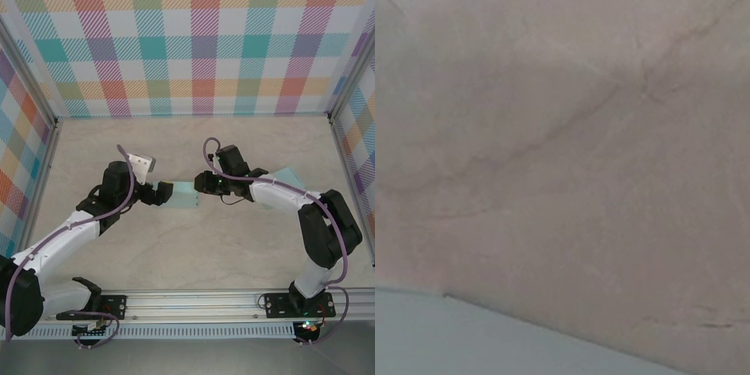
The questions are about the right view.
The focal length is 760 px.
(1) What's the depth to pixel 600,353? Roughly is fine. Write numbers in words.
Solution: two hundred three millimetres
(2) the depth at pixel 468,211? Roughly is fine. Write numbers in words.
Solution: two hundred sixty millimetres
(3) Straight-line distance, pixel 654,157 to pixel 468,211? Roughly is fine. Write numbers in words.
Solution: seventy-five millimetres
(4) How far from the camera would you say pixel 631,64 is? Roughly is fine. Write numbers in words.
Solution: two hundred twenty-six millimetres
